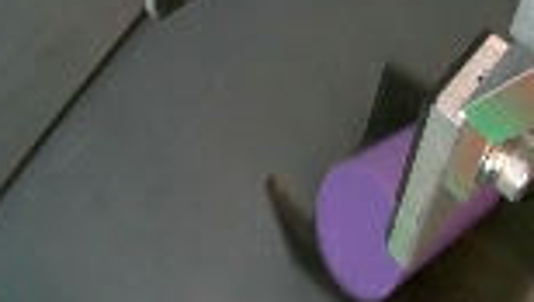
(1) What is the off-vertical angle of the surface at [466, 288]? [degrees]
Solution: approximately 90 deg
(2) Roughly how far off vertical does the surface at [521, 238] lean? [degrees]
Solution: approximately 38 deg
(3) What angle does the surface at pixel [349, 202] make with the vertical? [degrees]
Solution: approximately 35 deg
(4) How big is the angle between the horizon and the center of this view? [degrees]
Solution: approximately 55 deg
